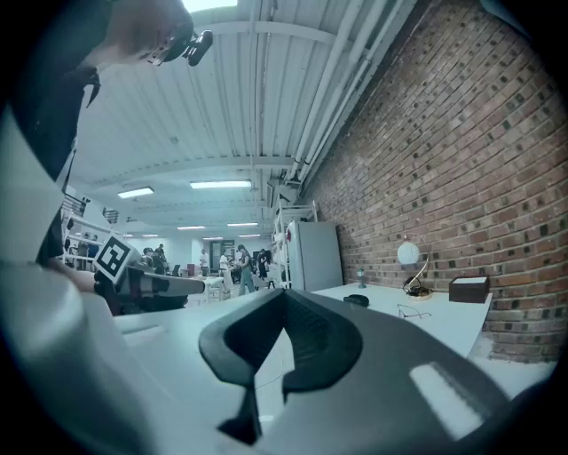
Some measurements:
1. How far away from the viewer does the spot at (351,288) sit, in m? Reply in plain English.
The range from the camera to the spot at (351,288) is 1.131 m.
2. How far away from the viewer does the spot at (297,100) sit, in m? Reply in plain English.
The range from the camera to the spot at (297,100) is 1.351 m.
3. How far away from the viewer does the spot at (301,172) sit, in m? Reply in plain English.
The range from the camera to the spot at (301,172) is 2.294 m.
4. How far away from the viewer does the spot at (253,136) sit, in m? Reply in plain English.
The range from the camera to the spot at (253,136) is 1.847 m.
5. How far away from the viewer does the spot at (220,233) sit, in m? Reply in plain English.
The range from the camera to the spot at (220,233) is 4.171 m.
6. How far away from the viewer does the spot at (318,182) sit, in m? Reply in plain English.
The range from the camera to the spot at (318,182) is 2.264 m.
